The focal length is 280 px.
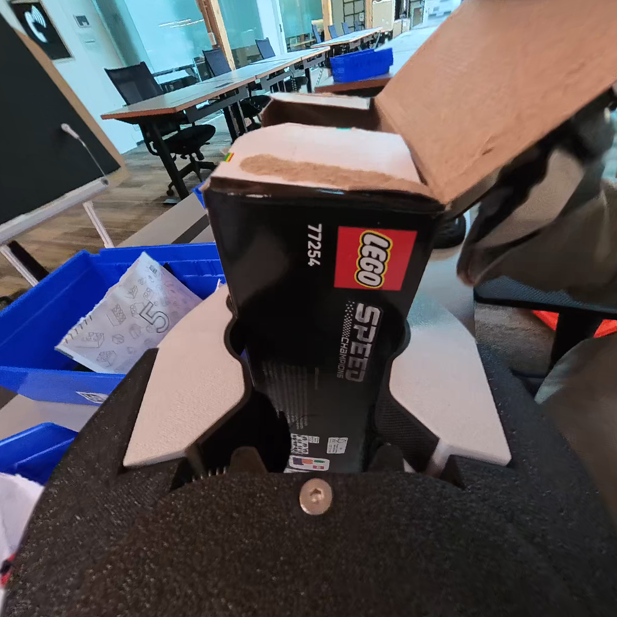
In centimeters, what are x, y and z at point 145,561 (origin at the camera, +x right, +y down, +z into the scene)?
(-2.5, 3.9, 4.4)

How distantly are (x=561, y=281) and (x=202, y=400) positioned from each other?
0.376 m

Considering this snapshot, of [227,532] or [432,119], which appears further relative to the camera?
[432,119]

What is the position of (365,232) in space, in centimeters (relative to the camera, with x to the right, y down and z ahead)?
(1.5, -2.0, 7.1)

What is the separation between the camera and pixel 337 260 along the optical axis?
0.253 feet

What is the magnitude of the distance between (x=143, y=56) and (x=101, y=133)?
5522 mm

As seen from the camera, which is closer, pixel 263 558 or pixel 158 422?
pixel 263 558

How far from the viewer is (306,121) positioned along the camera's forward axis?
0.115m

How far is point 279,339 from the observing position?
0.333 ft

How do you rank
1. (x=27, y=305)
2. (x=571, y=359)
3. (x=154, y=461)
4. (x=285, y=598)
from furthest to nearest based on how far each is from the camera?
(x=27, y=305) > (x=571, y=359) > (x=154, y=461) > (x=285, y=598)

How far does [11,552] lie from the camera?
0.187 m

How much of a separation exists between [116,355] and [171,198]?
2.906 m

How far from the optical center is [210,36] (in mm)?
3597

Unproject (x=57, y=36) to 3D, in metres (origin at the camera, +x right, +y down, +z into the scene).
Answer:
(-3.207, -3.499, 3.611)

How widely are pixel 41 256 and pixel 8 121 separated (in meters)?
2.592

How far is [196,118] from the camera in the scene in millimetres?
2169

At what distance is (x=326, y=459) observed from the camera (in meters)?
0.146

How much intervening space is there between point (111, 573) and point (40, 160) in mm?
601

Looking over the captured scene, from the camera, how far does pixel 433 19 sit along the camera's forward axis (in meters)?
3.842

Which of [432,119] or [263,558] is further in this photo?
[432,119]

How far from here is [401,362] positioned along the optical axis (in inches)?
3.21

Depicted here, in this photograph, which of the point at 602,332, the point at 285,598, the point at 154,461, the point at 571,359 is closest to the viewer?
the point at 285,598

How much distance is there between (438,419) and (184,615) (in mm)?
57
